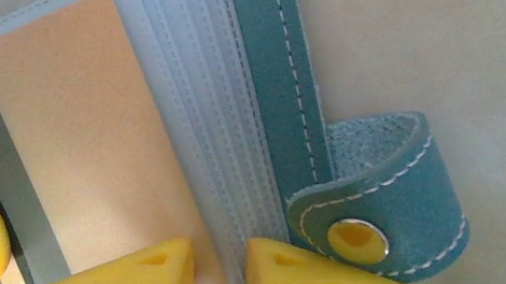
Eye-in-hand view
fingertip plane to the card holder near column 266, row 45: 1.2 cm.
